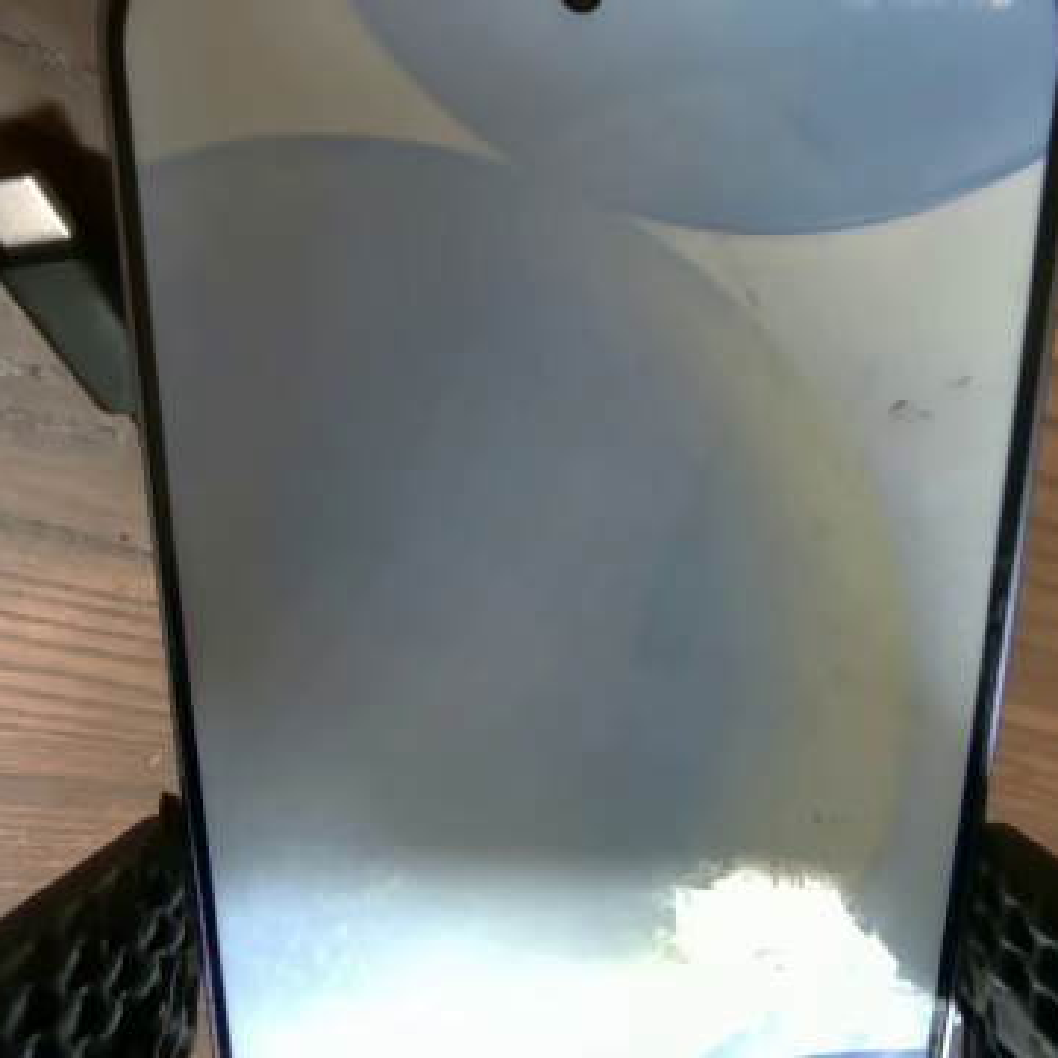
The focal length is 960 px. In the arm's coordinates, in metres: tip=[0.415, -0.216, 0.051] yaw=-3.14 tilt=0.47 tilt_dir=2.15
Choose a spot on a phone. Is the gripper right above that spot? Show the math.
Phone: at (592, 263)
Where the gripper would land: (574, 869)
Error right in the image ≈ 0.007 m
Error up in the image ≈ 0.053 m
Image right, in the arm's axes = (cos(yaw), sin(yaw)) = (cos(-3.14), sin(-3.14)) = (-1.000, -0.002)
Image up, in the arm's axes = (-sin(yaw), cos(yaw)) = (0.002, -1.000)
Move = error right × image right + error up × image up = 0.007 × (-1.000, -0.002) + 0.053 × (0.002, -1.000) = (-0.007, -0.053) m
New position = tip + move = (0.415, -0.216) + (-0.007, -0.053) = (0.408, -0.269) m
Distance to move = √((-0.007)² + (-0.053)²) = 0.053 m
Lined up (within 0.02 m)? 0.053 ≥ 0.02, so no
